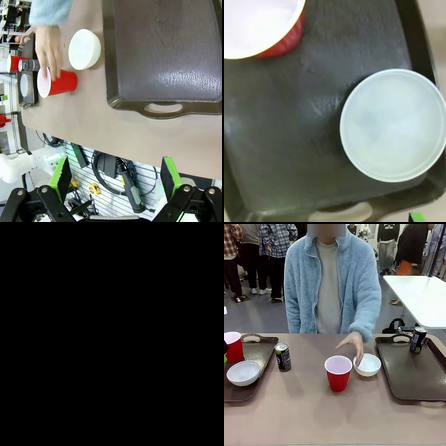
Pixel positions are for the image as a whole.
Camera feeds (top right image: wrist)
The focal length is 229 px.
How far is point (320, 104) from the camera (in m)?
0.256
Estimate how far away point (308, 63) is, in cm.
24.8
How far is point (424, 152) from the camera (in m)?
0.238
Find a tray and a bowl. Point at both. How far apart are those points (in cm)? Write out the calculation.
Tray: at (282, 138), depth ≈ 26.4 cm
Bowl: at (394, 124), depth ≈ 24.5 cm
Gap in the image plane ≈ 12.8 cm
Depth gap = 26.4 − 24.5 = 1.9 cm
Straight-line distance = √(gap in the image plane² + depth gap²) = √(12.8² + 1.9²) = 12.9 cm
